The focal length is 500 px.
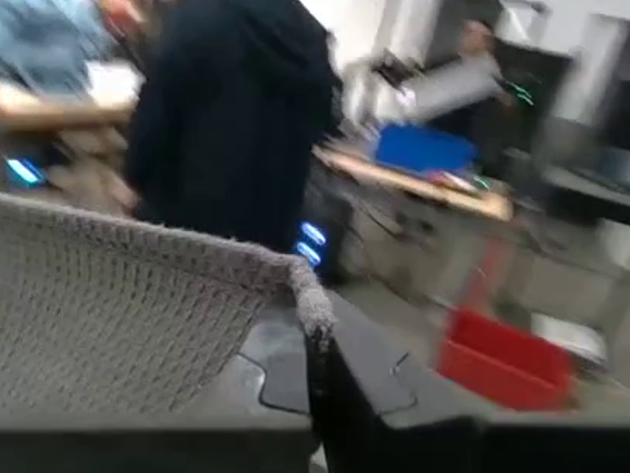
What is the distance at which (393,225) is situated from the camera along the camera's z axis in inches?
148.27

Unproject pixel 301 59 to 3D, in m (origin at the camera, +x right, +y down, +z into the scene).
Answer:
(-0.030, -0.357, 1.006)

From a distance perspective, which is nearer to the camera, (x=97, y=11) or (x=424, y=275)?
(x=97, y=11)

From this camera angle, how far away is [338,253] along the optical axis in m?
3.144

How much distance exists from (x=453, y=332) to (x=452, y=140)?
41.90 inches

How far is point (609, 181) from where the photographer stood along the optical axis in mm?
2851

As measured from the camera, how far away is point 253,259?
13.6cm

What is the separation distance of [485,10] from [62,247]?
4.099 metres

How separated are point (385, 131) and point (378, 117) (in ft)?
0.555

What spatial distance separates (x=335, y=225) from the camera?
3.024 metres

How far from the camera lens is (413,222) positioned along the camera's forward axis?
3.760 meters

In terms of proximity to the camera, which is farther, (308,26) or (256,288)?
(308,26)

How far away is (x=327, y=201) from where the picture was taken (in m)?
2.939

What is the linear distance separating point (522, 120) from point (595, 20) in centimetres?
92.8

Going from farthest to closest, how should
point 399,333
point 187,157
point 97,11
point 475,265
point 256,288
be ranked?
point 475,265 → point 399,333 → point 97,11 → point 187,157 → point 256,288

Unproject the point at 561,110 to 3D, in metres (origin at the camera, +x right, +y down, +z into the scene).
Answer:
(1.653, -0.855, 3.562)

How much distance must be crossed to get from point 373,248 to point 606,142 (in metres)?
1.500

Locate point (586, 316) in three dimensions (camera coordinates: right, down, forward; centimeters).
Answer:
(164.4, 49.0, 323.7)

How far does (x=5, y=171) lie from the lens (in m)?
1.521

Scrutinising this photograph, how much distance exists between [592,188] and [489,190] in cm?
49.9

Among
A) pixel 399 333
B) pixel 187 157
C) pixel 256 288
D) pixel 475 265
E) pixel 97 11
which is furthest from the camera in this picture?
pixel 475 265

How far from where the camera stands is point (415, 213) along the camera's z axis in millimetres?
3581

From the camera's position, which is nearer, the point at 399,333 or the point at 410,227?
the point at 399,333
